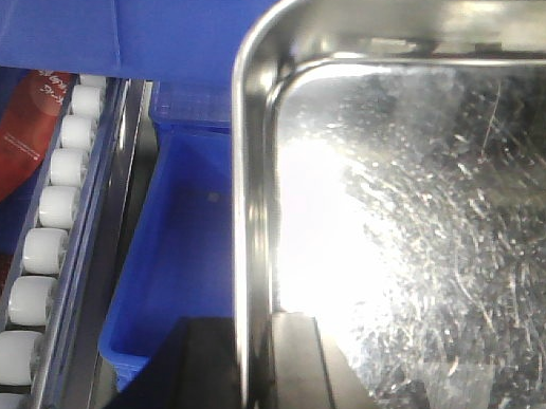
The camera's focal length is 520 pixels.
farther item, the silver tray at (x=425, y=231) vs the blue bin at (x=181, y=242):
The blue bin.
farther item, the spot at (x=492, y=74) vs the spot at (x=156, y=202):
The spot at (x=156, y=202).
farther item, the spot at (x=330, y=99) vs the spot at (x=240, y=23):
The spot at (x=240, y=23).
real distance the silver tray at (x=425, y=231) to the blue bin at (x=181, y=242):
70.0cm.
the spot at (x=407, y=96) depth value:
19.1cm.
